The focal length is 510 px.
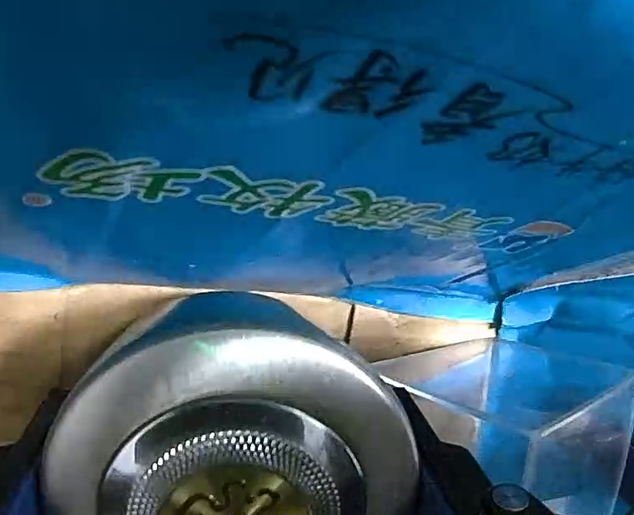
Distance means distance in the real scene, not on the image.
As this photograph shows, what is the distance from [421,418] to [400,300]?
0.070m

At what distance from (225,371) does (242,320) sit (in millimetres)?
10

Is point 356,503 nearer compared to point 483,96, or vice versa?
point 483,96

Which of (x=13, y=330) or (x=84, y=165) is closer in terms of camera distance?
(x=84, y=165)

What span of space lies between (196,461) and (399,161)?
0.197 ft

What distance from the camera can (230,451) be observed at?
3.14 inches

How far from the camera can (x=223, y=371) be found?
3.22 inches

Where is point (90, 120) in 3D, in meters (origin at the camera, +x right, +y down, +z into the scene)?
(-0.030, -0.019, 0.062)

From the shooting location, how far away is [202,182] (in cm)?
8.4

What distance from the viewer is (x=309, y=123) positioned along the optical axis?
0.070 metres

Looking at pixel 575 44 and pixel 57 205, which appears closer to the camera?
pixel 575 44

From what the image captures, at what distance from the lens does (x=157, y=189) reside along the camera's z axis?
8.4 centimetres

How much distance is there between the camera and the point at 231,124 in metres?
0.068

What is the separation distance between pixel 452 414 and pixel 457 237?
4.6 centimetres

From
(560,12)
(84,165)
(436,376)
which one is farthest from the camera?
(436,376)

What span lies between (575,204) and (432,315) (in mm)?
88

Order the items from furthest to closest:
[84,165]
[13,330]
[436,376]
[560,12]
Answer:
[436,376] > [13,330] > [84,165] > [560,12]

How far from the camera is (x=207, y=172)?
8.1 centimetres

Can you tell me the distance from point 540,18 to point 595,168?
48mm

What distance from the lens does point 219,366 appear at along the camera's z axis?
8.2 centimetres

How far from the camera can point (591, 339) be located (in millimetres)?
176

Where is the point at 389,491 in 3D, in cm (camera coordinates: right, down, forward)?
(1.5, 4.4, 9.0)

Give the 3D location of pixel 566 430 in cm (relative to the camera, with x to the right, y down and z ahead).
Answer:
(6.4, 4.2, 11.2)
